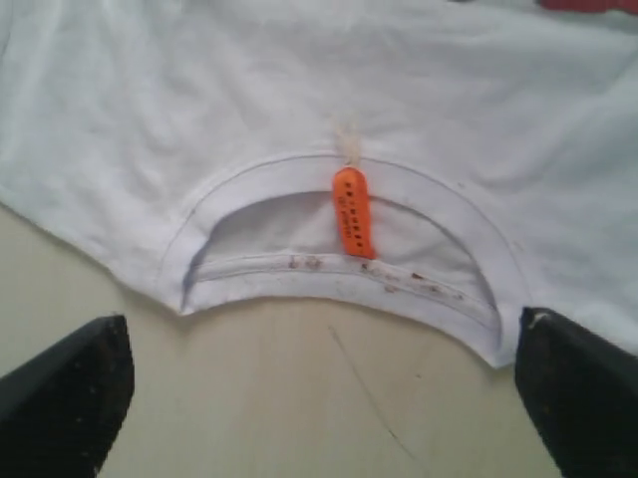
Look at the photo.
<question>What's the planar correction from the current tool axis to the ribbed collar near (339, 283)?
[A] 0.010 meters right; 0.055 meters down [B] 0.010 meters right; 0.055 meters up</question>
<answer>A</answer>
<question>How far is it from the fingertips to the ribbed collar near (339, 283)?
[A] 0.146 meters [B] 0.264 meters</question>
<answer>A</answer>
